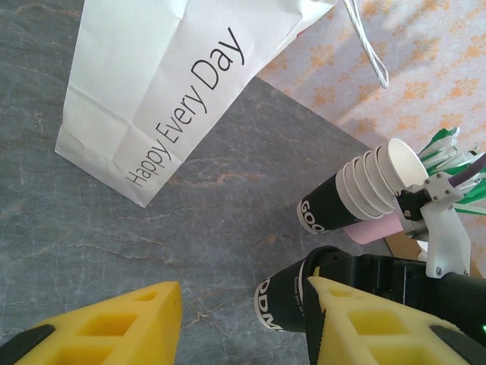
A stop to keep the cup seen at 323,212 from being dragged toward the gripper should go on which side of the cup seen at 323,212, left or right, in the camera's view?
left
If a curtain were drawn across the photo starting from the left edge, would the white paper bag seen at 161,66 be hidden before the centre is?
yes
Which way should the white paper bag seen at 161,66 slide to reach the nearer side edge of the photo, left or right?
left
